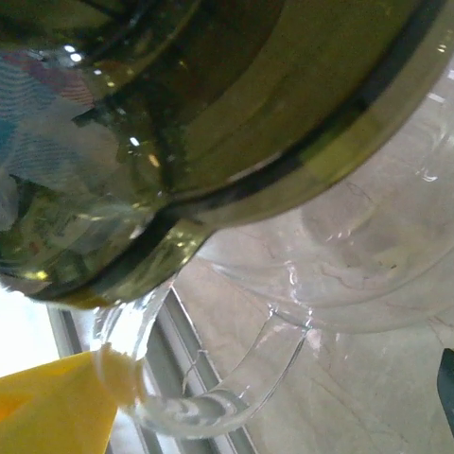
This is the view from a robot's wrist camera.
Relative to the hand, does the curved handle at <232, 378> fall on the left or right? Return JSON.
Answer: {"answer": "left"}
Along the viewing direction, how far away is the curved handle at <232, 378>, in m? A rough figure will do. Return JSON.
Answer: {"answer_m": 0.15}
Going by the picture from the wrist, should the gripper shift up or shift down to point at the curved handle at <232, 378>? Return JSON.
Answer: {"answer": "down"}
